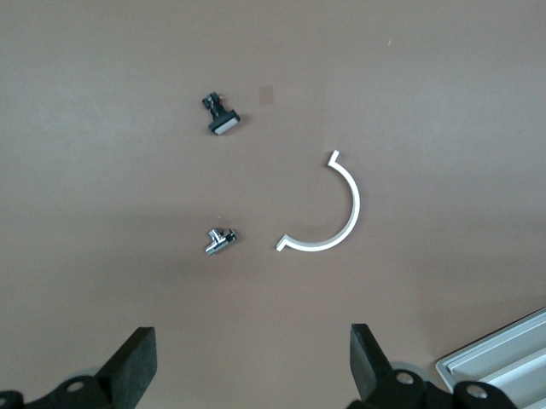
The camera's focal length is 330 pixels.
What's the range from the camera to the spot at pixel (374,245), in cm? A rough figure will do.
58cm
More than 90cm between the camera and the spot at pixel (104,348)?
no
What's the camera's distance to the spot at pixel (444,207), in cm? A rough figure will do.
56cm
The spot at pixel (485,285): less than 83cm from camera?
yes
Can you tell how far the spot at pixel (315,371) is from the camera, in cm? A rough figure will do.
62cm
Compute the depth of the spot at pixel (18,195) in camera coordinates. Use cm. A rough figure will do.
60cm
